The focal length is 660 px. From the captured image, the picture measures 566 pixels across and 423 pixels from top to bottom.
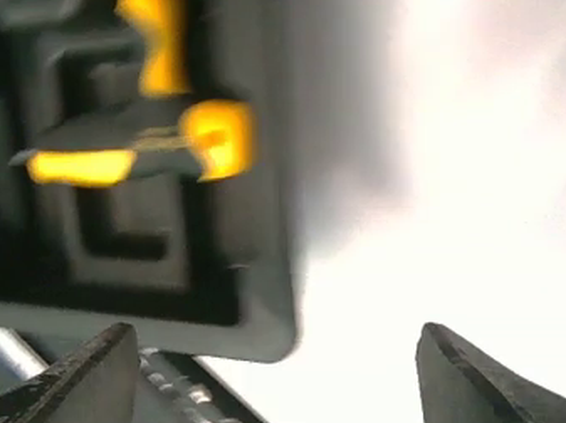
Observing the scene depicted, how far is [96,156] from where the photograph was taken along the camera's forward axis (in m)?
0.19

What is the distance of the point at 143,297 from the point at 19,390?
0.11 m

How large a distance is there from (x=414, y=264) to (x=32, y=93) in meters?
0.13

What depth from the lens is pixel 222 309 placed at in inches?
7.48

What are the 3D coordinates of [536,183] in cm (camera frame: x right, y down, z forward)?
(6.6, -0.7, 17.2)

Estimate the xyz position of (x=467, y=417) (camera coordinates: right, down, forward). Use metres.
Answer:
(0.031, 0.035, 0.109)

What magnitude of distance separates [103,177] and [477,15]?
0.368 ft

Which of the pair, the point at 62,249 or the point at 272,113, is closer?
the point at 272,113

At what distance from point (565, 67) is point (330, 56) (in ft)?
0.20

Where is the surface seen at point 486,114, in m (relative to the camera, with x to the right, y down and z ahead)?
(0.053, -0.025, 0.174)

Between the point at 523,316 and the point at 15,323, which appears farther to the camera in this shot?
the point at 15,323

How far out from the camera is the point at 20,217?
0.23 meters

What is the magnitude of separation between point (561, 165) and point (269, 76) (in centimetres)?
7.8

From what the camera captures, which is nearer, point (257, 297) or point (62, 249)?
point (257, 297)

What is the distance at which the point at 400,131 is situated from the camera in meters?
0.18

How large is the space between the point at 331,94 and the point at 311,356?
0.275 ft

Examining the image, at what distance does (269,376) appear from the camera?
222 mm

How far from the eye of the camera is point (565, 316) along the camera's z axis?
0.17 metres

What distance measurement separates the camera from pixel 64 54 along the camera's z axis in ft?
0.67

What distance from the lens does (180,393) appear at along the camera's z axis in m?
0.24

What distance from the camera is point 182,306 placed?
0.20 metres
